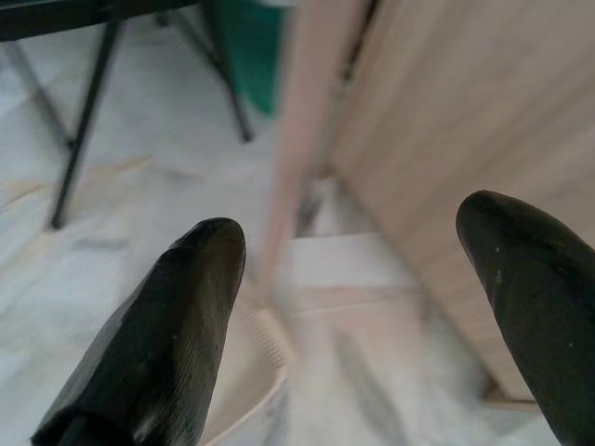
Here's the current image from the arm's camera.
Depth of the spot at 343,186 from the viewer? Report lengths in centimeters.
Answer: The spot at 343,186 sits about 89 centimeters away.
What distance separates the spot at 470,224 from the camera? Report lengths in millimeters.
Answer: Its depth is about 95 millimeters.
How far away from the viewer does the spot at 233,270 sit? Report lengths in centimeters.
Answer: The camera is 9 centimeters from the spot at 233,270.
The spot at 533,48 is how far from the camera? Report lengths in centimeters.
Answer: Around 37 centimeters.
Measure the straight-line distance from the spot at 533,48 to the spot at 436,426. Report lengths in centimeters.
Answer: It comes to 67 centimeters.
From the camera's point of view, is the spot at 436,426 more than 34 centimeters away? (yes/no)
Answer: Yes.
